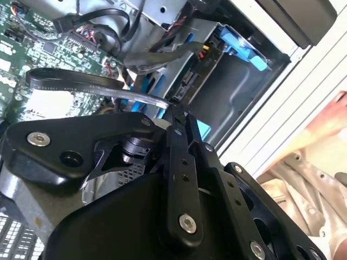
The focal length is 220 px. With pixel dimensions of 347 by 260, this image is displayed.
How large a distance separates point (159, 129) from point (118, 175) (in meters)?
0.123

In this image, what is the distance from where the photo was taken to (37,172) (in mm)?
63

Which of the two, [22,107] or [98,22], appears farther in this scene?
[22,107]

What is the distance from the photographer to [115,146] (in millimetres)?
105

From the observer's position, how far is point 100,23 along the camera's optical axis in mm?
257

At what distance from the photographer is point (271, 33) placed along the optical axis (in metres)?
0.155

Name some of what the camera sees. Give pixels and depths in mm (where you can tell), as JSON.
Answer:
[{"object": "connector port", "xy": [190, 80], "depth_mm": 177}, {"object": "flat black disk wire", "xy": [71, 81]}]

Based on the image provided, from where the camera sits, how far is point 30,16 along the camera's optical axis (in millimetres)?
235

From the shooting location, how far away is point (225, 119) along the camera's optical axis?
0.711ft

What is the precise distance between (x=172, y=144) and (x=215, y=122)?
131mm

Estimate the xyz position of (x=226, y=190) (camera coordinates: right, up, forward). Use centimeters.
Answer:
(2.1, -2.4, 8.4)

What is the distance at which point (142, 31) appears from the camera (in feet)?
0.926

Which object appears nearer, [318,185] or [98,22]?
[98,22]

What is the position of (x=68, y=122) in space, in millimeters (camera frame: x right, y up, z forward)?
(-41, 3, 83)

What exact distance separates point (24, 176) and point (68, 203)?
0.051 feet

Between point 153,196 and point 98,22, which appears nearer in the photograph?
point 153,196

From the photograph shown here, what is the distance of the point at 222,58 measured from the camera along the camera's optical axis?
26.2 cm

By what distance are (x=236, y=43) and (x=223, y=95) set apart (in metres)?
0.079
